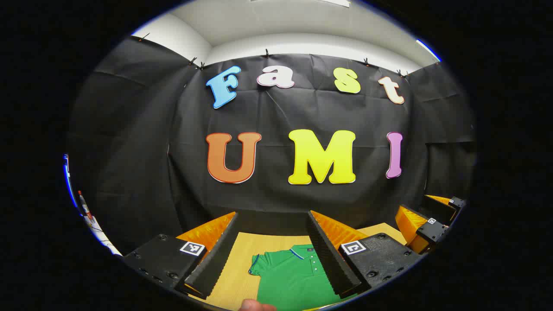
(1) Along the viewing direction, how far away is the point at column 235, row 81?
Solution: Approximately 73.0 cm
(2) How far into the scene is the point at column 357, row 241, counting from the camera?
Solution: Approximately 6.6 cm
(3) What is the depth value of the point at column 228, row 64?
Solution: Approximately 74.9 cm
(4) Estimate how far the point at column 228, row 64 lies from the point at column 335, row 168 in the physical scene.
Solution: Approximately 106.5 cm
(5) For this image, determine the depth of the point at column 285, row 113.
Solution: Approximately 68.5 cm
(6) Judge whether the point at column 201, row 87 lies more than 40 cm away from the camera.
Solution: Yep
